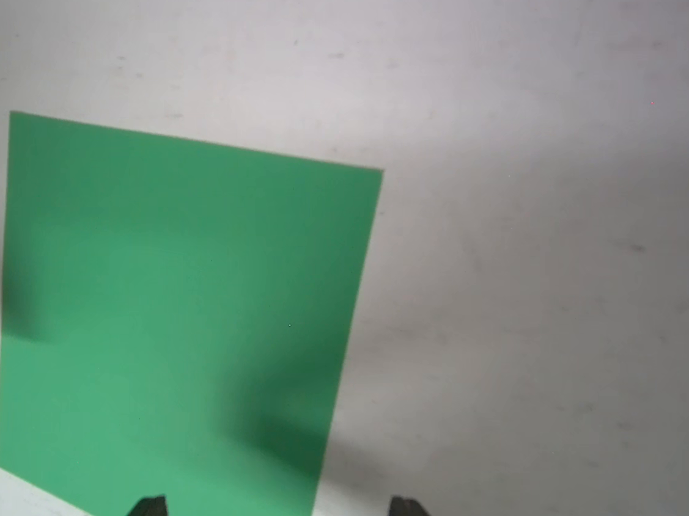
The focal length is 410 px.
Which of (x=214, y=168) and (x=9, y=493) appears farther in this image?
(x=9, y=493)

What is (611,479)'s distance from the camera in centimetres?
9.7

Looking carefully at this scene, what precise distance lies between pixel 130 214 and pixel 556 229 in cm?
10.5

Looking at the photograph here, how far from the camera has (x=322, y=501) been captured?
10.8cm

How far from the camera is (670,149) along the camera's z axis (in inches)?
3.61

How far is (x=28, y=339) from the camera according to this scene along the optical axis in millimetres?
120

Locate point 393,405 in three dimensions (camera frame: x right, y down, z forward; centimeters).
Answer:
(1.1, 3.4, 10.3)

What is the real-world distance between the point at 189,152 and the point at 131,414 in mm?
76

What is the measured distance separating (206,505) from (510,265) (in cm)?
10.3

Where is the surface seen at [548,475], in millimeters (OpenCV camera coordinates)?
(44, 46, 99)

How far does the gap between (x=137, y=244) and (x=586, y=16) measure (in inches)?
4.45

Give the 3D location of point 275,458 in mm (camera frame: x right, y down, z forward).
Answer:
(-19, 52, 109)

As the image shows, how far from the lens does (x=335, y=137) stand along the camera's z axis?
10.0 cm

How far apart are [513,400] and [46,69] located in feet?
0.491

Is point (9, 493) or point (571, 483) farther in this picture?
point (9, 493)

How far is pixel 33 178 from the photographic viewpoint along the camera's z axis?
114 mm

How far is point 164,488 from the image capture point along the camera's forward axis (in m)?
0.116

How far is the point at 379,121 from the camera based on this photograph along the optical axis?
0.099m

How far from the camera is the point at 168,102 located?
106 millimetres
